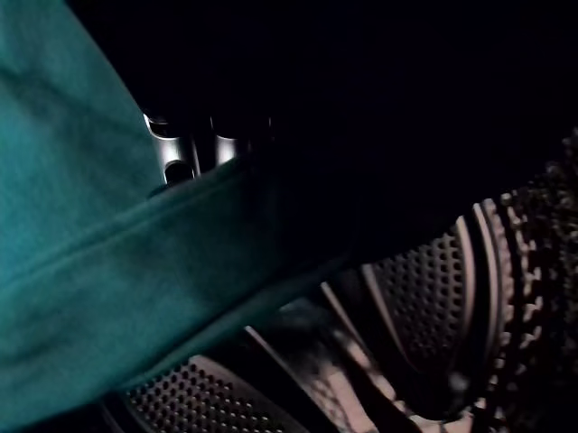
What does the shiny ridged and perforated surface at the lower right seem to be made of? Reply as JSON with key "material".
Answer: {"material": "metal"}
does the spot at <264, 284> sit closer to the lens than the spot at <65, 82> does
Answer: Yes.
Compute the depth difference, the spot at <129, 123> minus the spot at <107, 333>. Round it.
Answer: ~3 cm.
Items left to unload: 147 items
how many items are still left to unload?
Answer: There are 147 items left to unload.
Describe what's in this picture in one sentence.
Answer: A dark close-up, with much of the view in black shadow, shows something teal draped across the left in front of a shiny curved surface dotted with small holes or bumps.
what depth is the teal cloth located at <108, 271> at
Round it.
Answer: ~8 cm.
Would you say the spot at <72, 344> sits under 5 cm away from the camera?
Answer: No.
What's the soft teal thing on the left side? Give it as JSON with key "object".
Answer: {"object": "piece of fabric, possibly a garment"}
